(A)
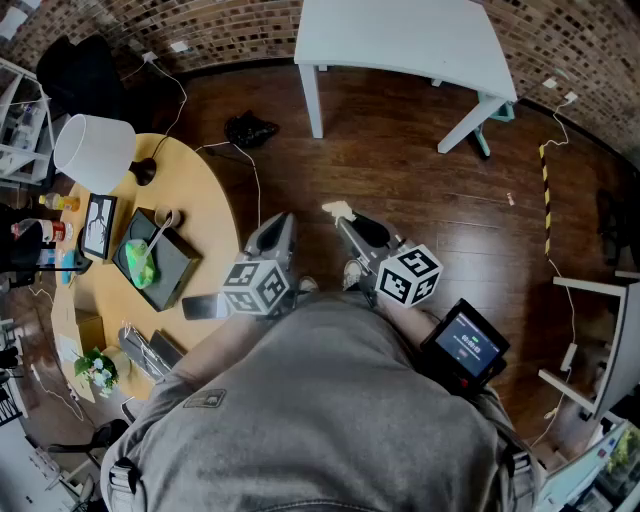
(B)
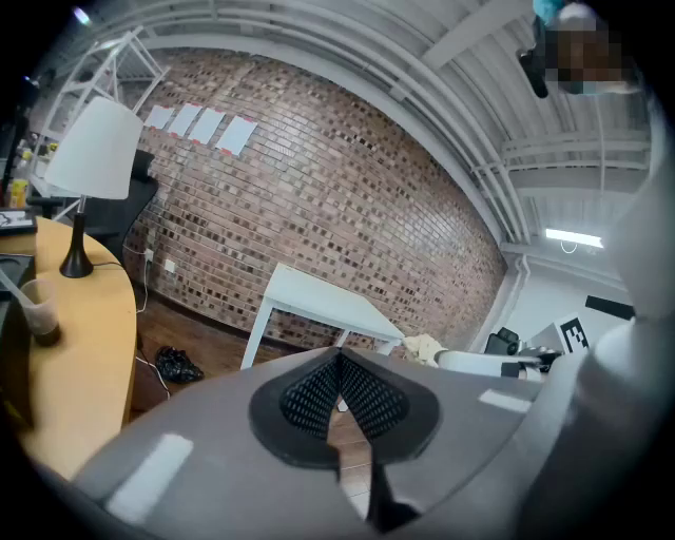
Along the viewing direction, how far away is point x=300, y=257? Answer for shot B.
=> 1.210 m
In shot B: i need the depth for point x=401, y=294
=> 1.571 m
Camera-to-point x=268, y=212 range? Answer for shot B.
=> 1.070 m
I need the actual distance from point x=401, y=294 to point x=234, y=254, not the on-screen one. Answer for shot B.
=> 1.559 m
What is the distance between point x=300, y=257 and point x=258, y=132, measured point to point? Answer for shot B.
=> 1.032 m
